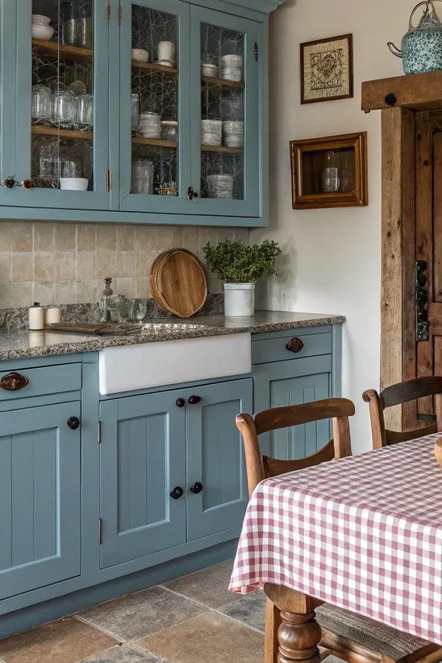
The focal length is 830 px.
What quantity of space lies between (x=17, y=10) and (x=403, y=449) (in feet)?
6.65

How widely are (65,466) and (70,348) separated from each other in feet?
1.33

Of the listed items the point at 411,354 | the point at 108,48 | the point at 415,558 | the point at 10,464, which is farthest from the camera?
the point at 411,354

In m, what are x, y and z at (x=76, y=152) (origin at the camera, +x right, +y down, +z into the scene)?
(-0.55, -0.69, 3.15)

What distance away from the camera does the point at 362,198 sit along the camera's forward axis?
3.90 m

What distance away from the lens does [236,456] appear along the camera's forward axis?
11.5ft

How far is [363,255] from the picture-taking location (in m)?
3.95

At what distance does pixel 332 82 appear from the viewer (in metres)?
4.00

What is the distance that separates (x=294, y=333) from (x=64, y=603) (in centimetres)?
152

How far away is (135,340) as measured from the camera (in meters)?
3.00

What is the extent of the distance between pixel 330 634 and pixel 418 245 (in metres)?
2.32

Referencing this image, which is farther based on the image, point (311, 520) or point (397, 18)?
point (397, 18)

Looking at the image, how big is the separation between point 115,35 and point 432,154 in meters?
1.52

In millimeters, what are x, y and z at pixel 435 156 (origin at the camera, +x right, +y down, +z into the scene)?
(974, -792, 3733)

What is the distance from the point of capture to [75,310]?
3.57 meters

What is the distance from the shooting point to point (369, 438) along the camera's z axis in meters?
3.99

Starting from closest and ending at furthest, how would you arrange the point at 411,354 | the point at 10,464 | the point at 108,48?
the point at 10,464 → the point at 108,48 → the point at 411,354

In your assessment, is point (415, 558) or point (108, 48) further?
point (108, 48)

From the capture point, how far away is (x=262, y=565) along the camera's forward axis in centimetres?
172

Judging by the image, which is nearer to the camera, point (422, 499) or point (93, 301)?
point (422, 499)

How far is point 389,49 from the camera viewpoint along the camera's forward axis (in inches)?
149

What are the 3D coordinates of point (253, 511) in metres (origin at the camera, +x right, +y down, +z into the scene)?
(0.07, 0.37, 1.73)

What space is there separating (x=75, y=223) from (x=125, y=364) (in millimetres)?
829
